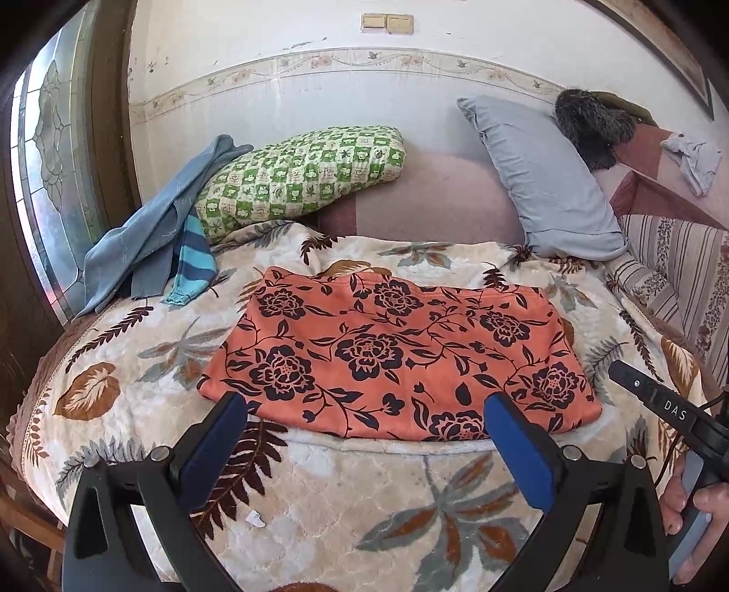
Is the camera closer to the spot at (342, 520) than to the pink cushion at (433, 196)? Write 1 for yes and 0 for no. 1
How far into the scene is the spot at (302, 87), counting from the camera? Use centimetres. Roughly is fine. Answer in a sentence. The camera sees the spot at (302, 87) at a depth of 71 centimetres.
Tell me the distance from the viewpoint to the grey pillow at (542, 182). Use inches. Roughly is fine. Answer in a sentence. Measured from the camera, the grey pillow at (542, 182) is 21 inches away.
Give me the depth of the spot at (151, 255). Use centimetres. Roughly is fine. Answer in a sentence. The distance from the camera to the spot at (151, 255) is 48 centimetres.
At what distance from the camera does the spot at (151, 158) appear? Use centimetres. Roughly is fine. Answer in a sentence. The camera sees the spot at (151, 158) at a depth of 82 centimetres.
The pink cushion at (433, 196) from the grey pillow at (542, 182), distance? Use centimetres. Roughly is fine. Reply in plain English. Straight-line distance, the pink cushion at (433, 196) to the grey pillow at (542, 182): 29 centimetres.
